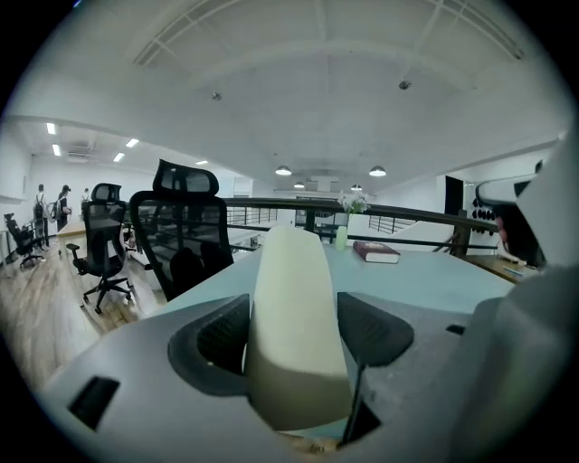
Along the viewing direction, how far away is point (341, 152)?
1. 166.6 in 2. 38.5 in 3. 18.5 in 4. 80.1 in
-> 1
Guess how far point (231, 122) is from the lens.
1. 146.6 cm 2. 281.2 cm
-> 2
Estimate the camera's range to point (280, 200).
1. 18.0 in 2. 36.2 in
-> 2
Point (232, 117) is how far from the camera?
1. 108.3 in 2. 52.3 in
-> 1
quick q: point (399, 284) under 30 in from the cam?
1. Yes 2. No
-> 1
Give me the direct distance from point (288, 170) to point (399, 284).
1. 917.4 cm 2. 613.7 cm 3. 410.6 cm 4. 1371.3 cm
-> 3
